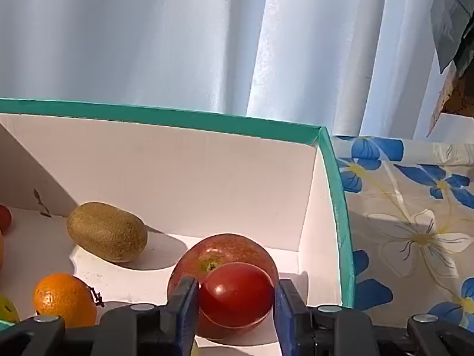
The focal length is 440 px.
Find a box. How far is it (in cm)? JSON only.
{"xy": [194, 176], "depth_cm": 32.4}
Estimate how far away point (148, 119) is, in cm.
30.8
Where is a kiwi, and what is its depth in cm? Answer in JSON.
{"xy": [103, 229], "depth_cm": 30.2}
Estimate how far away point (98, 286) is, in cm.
29.4
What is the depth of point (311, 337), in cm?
9.1
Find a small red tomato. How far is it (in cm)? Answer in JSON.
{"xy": [5, 210], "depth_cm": 33.1}
